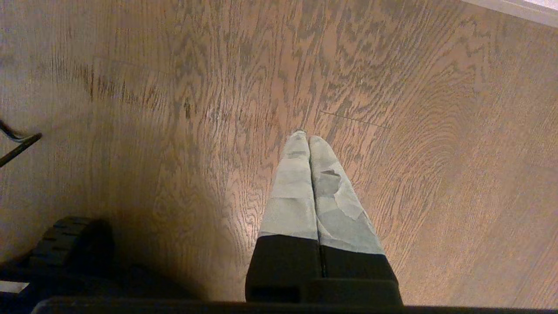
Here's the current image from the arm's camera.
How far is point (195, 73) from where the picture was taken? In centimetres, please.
48.5 centimetres
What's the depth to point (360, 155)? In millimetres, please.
535 millimetres
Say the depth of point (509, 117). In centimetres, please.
51.6 centimetres
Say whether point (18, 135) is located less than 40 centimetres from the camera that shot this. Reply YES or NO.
NO
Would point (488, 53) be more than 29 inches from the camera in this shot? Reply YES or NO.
NO
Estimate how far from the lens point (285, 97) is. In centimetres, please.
49.9 centimetres
